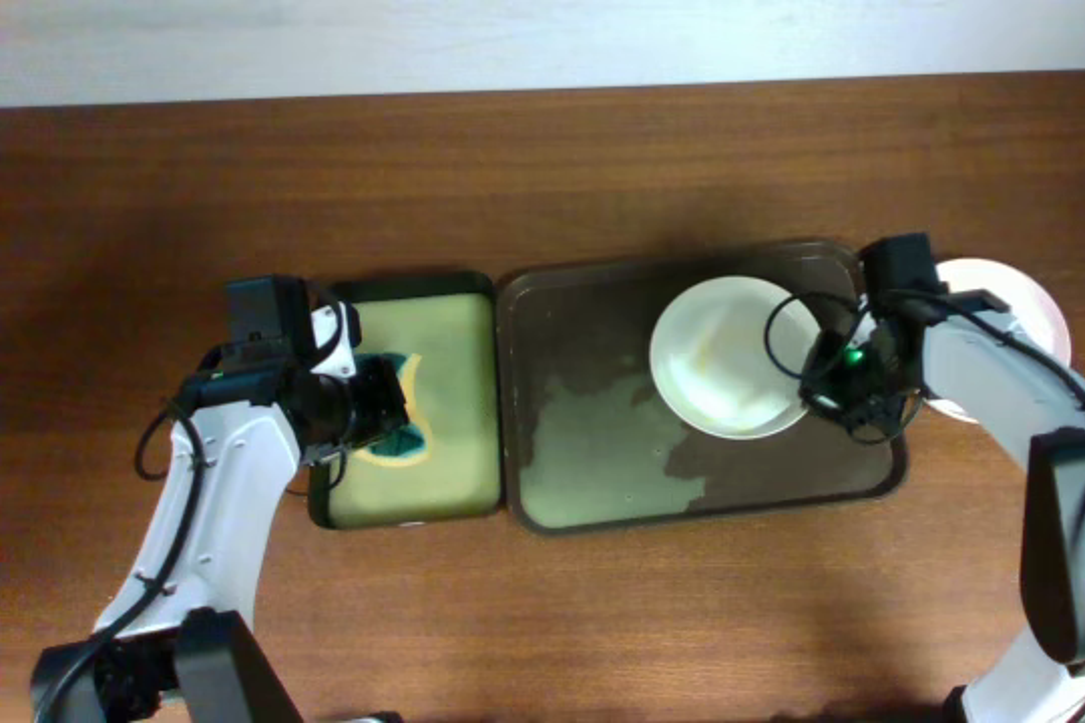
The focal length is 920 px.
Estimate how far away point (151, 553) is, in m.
0.479
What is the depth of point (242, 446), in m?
0.543
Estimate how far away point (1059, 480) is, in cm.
47.3
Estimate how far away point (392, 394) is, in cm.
76.9
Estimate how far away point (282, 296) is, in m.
0.679
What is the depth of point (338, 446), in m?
0.774
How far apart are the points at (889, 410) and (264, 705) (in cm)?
59.5
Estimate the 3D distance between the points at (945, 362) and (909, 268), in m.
0.131
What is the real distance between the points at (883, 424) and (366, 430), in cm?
46.0
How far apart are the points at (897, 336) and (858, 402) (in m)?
0.150
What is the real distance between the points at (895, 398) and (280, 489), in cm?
50.2
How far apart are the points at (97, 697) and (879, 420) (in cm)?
64.2
